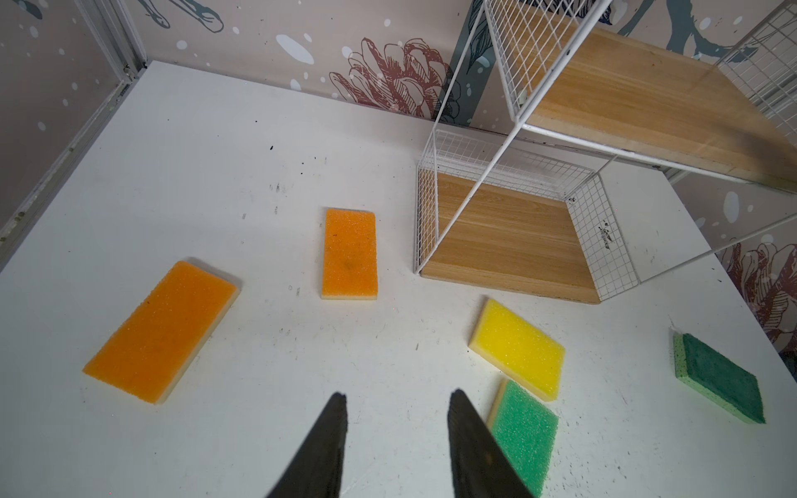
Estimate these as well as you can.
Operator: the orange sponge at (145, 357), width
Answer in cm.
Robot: 7.1
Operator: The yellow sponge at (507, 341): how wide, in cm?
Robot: 7.3
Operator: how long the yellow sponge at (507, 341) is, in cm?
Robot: 11.8
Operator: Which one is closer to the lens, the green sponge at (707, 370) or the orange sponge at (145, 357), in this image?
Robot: orange sponge
